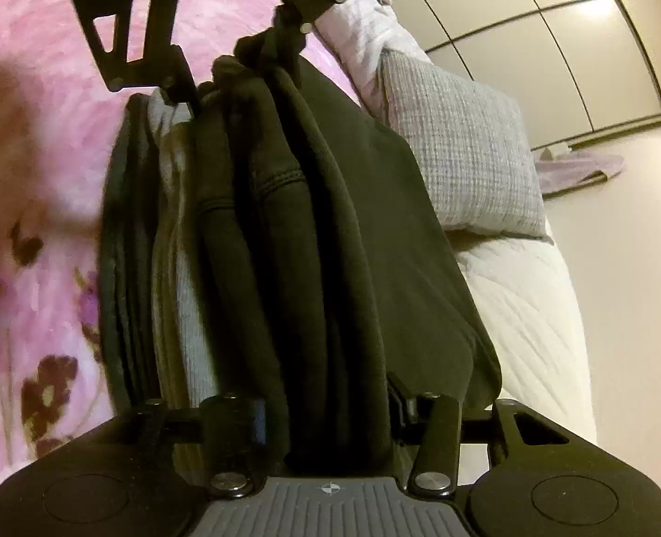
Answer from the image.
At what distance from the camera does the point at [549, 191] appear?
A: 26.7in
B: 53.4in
B
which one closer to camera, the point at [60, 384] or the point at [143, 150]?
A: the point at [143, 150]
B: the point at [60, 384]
B
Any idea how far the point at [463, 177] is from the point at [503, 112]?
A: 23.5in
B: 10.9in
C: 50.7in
B
